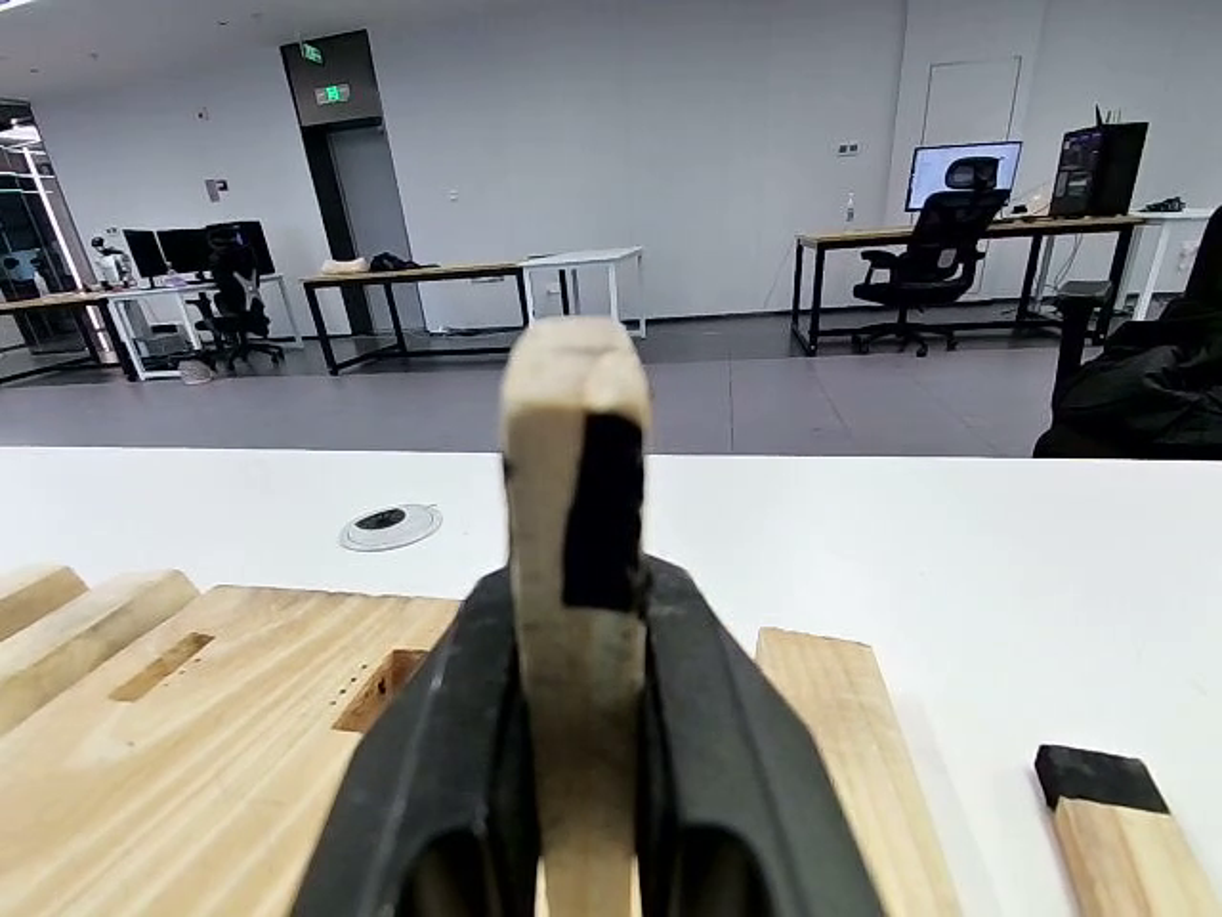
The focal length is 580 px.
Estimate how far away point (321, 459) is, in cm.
41.7
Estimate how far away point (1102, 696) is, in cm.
17.9
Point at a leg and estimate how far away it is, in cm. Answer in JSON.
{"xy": [556, 411], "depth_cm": 5.5}
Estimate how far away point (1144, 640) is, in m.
0.20
